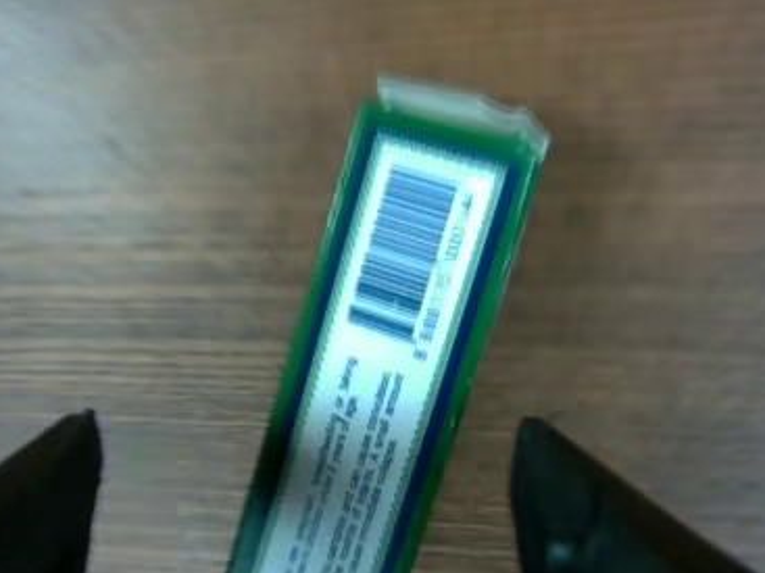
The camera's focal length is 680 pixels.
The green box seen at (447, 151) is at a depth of 91 mm.
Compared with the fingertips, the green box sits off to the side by 19 mm to the right.
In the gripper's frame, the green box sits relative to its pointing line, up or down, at 39 mm up.
